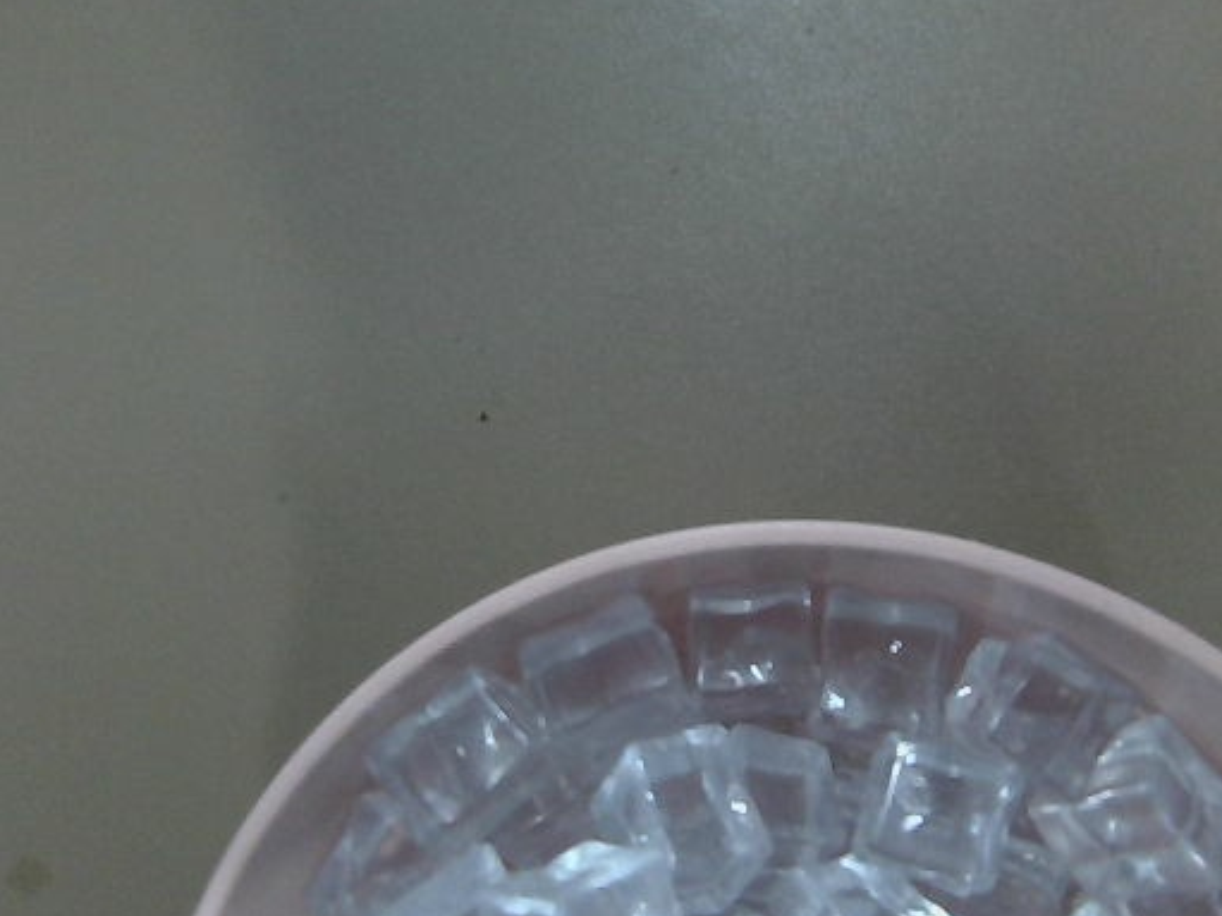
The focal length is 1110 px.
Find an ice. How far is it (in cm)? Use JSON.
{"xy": [938, 802], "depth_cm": 18.0}
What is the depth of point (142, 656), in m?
0.273
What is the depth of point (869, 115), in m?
0.257
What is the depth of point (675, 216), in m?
0.262
